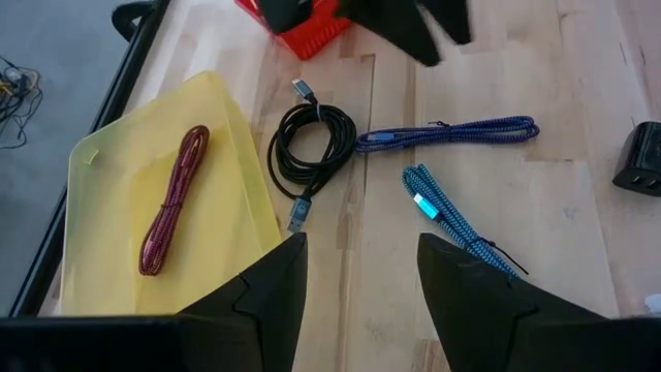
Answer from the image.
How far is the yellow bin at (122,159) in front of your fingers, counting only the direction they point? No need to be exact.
Approx. 29cm

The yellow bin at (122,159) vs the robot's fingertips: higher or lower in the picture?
Higher

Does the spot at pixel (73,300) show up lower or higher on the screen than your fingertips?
Lower

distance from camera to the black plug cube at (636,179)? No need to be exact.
Approx. 23cm

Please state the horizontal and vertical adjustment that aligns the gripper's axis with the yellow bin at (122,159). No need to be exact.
26cm left and 5cm down

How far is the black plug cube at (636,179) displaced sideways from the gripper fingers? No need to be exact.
20cm right

